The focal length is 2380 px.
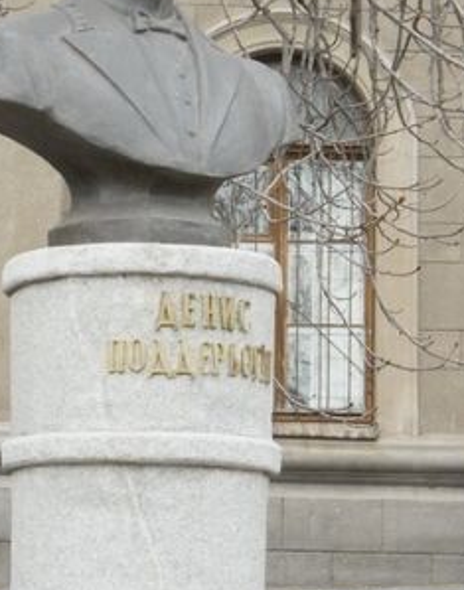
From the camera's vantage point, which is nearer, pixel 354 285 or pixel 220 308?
pixel 220 308

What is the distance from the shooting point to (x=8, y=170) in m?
15.7

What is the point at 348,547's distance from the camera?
1558cm

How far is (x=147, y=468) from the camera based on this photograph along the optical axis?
20.7 ft

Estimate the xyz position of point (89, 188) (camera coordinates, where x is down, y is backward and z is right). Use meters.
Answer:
(-0.30, -6.71, -0.40)

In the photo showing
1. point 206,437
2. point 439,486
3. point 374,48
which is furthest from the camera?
point 439,486

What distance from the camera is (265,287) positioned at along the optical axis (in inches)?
261

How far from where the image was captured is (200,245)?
6.56 metres

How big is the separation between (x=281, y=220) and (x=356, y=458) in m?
2.28

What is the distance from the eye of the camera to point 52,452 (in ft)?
20.8

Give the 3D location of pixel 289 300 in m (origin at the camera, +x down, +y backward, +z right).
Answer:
(0.04, -16.20, 0.39)

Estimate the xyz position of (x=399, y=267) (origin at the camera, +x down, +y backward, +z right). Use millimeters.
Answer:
(-184, -15898, 1118)

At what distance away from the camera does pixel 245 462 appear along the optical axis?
644cm

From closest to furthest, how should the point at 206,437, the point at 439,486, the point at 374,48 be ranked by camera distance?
the point at 206,437 < the point at 374,48 < the point at 439,486

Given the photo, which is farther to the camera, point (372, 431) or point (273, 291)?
point (372, 431)

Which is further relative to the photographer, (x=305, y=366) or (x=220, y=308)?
(x=305, y=366)

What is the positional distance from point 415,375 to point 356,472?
2.65 ft

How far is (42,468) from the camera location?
252 inches

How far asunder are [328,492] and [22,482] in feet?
30.5

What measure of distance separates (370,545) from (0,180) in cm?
342

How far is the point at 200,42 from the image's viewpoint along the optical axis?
273 inches

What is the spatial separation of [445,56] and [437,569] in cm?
670

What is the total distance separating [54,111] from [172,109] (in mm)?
340
